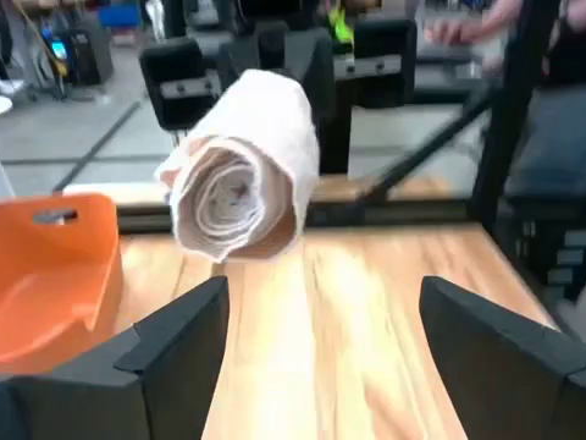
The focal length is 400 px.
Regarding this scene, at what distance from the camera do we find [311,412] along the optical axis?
39.0cm

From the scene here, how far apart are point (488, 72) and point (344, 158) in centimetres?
36.6

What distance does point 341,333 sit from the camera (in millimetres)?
472

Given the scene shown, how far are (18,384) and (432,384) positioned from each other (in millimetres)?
446

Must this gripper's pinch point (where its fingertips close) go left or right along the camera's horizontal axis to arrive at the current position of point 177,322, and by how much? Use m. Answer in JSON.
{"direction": "left", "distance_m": 0.031}

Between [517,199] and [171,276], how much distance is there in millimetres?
587

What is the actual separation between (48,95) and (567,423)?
15.278ft

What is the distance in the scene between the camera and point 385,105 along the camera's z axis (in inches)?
11.22

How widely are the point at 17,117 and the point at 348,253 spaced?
150.84 inches

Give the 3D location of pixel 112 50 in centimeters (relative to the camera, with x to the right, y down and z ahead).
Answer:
(-223.0, -209.2, 486.3)

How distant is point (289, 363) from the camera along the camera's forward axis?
438mm

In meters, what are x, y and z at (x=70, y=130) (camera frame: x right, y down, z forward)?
(-1.781, -0.716, 3.132)

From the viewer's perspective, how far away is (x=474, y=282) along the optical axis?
54.3cm

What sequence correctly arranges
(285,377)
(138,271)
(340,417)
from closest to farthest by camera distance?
(340,417), (285,377), (138,271)

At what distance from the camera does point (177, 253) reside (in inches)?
23.75

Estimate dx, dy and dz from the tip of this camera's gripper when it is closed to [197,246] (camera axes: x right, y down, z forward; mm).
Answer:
(-48, -10, 49)

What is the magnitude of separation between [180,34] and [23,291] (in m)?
0.599

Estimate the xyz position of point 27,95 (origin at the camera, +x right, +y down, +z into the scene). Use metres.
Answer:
(-2.544, -1.186, 3.744)

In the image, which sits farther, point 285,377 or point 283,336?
point 283,336

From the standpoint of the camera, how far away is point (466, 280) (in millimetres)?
546

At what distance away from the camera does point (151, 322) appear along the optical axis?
0.075 metres

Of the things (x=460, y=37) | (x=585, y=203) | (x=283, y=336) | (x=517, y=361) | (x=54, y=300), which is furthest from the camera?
(x=460, y=37)

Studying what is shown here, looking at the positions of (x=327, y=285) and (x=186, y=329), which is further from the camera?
(x=327, y=285)

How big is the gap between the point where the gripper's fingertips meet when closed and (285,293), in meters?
0.428

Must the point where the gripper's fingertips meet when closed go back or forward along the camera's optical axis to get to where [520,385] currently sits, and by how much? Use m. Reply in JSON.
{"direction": "back", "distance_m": 0.042}

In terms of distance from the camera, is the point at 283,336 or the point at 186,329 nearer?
the point at 186,329

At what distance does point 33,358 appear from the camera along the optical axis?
0.319 metres
